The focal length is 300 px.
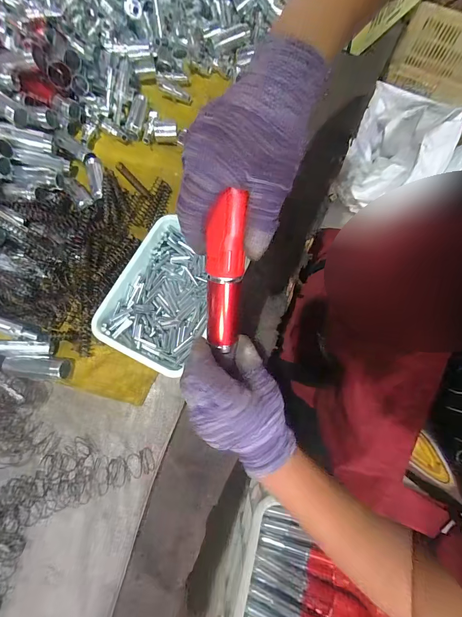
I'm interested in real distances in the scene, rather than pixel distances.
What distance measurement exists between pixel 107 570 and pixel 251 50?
0.72 meters

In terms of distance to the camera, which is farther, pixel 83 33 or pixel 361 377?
pixel 83 33

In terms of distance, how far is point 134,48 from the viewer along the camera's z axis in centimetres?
44.6

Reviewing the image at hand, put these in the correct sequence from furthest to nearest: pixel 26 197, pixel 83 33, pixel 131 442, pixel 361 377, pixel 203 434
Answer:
1. pixel 83 33
2. pixel 26 197
3. pixel 131 442
4. pixel 203 434
5. pixel 361 377

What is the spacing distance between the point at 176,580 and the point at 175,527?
1.70 inches

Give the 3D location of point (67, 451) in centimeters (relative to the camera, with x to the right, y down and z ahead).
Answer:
(-18.0, 15.8, 32.9)

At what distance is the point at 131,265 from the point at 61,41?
0.35 m

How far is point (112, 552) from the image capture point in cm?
30.0

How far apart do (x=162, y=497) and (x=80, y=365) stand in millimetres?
175

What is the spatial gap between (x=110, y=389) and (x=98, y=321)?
8.1 centimetres

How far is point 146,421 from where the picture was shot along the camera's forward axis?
0.34 metres

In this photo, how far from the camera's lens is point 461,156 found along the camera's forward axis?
34.28 inches

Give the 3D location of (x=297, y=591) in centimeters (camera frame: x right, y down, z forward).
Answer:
(15.3, 64.6, 68.3)

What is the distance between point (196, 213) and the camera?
19.7 centimetres

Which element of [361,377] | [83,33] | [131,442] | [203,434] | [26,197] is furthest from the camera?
[83,33]

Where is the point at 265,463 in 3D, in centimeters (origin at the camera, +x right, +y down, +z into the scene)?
(3.2, 14.1, 27.2)

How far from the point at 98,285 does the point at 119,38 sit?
0.39 metres

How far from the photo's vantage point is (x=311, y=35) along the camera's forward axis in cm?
31.2

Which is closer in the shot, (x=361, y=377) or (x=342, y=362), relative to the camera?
(x=361, y=377)

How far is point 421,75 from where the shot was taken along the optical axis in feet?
3.02

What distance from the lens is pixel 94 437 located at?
33.5cm

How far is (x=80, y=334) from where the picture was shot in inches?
14.14
